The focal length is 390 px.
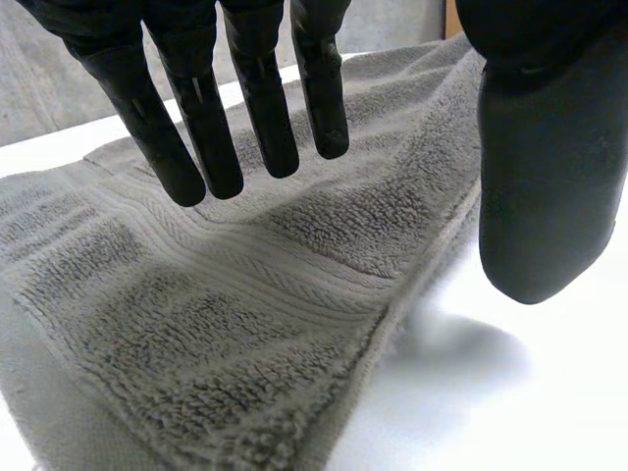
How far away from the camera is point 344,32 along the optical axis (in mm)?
980

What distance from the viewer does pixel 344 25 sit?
0.971 m

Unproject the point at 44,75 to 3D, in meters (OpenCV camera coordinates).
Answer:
(-0.402, -0.244, 0.568)

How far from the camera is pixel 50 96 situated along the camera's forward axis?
0.579 meters

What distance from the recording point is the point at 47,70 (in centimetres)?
56.8

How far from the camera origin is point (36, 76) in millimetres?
561

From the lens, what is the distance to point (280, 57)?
2.815 ft

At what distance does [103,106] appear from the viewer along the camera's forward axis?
63.3 centimetres

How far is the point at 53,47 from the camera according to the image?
56.7 centimetres

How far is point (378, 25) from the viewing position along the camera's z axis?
3.488 feet
